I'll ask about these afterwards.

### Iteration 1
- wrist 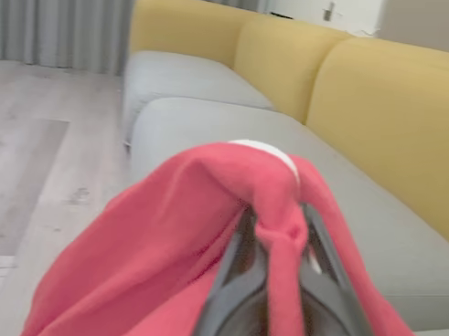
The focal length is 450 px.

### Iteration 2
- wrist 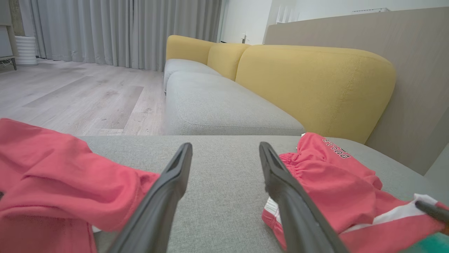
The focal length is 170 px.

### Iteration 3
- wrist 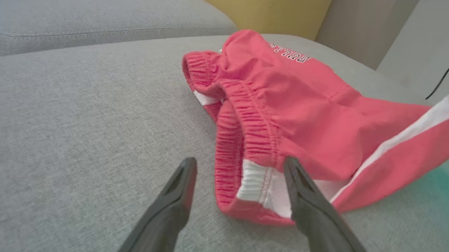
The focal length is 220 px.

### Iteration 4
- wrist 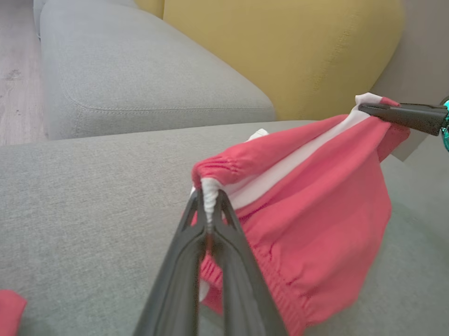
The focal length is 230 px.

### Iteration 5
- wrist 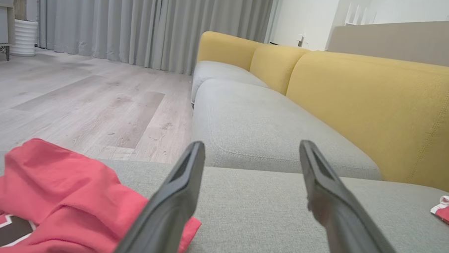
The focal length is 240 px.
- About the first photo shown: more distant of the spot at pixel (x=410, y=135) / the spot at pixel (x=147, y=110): The spot at pixel (x=147, y=110).
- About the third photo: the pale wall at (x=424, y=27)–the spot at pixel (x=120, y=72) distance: 1.05 metres.
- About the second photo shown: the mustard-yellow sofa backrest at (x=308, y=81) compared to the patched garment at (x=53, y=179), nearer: The patched garment.
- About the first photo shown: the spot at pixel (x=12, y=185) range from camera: 1.51 metres.
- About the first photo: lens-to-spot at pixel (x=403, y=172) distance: 1.04 metres.
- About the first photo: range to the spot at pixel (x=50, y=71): 3.18 metres.
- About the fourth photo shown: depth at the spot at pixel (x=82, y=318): 0.12 metres.
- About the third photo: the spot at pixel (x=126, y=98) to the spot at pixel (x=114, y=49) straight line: 0.13 metres.
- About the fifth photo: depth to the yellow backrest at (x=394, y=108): 0.74 metres.
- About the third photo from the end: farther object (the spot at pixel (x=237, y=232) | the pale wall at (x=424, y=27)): The pale wall at (x=424, y=27).
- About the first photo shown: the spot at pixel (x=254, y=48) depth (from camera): 2.34 metres.
